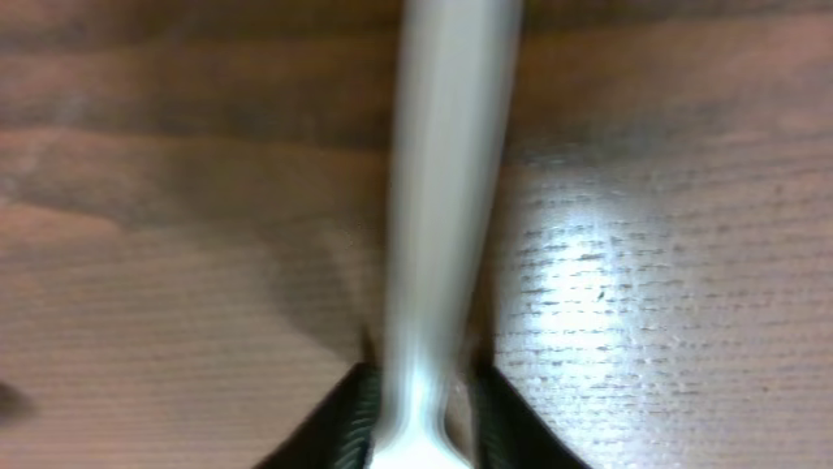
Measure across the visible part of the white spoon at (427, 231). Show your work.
Actual size ≈ 1.6 cm
Edge pixels: (391, 228), (483, 238)
Size in pixels = √((483 − 391)² + (238 − 228)²) = 93 px
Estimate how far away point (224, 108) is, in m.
0.065
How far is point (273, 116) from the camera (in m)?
0.065
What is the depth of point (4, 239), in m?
0.083
